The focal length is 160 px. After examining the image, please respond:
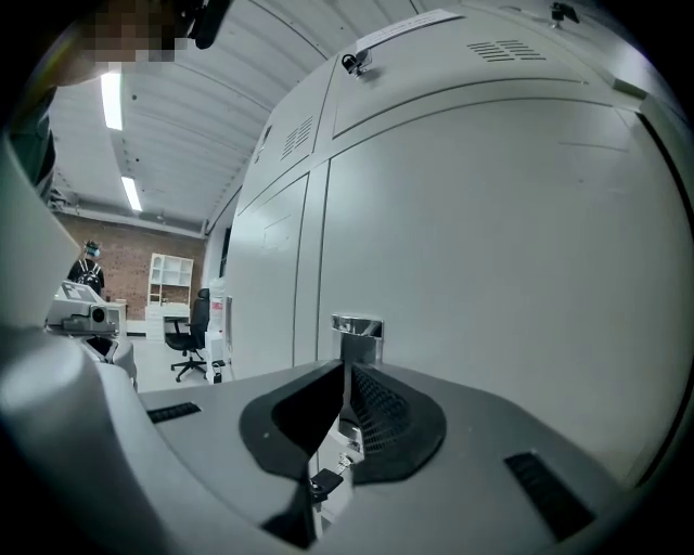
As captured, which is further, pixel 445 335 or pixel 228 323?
pixel 228 323

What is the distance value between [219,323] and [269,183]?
4.755ft

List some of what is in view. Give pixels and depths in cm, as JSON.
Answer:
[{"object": "handle", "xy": [357, 326], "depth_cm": 11.4}]

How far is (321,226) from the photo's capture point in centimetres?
13.3

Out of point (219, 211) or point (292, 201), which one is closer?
point (292, 201)

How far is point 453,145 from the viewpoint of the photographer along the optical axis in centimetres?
7.2

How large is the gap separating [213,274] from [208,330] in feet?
7.977

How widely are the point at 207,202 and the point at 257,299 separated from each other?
3.817m

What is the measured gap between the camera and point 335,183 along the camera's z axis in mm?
129

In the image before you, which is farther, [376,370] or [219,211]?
[219,211]

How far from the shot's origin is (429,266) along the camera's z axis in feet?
0.257

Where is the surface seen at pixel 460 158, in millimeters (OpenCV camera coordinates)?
(64, -69, 70)

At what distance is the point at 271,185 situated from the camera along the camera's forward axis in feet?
0.710

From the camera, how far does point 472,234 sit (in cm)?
6.7

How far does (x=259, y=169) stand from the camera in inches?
10.83

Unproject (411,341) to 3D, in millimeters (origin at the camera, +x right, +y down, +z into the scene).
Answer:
(33, 33, 79)

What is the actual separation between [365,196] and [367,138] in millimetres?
63

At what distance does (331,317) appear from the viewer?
115mm
